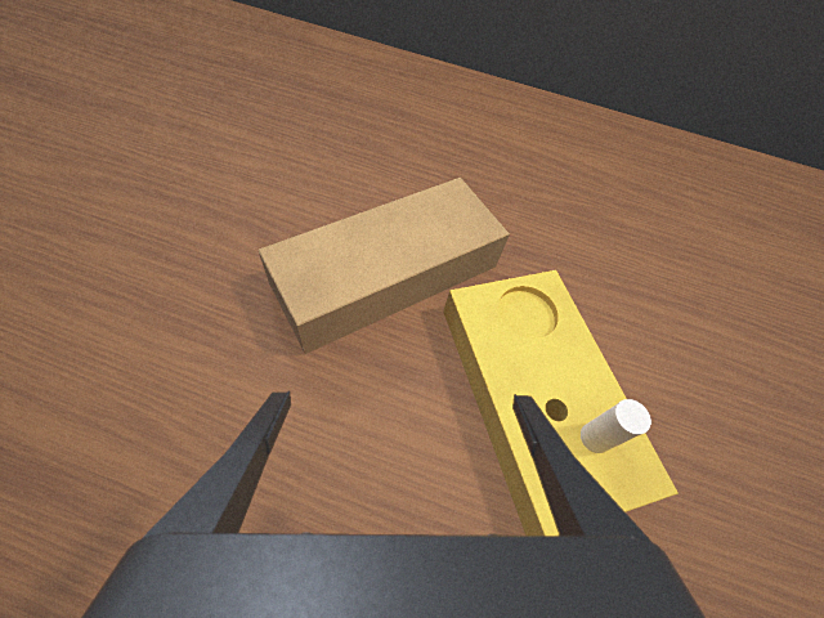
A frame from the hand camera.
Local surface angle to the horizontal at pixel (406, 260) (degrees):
0
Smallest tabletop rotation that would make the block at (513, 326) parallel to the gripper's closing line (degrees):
74
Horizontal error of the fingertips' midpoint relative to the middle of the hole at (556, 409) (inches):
5
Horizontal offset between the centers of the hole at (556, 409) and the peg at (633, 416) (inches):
1
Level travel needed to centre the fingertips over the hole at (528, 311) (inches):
6
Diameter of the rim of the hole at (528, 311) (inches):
2
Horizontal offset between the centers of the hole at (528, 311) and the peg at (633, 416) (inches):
4
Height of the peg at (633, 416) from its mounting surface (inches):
2
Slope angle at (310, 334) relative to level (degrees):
90
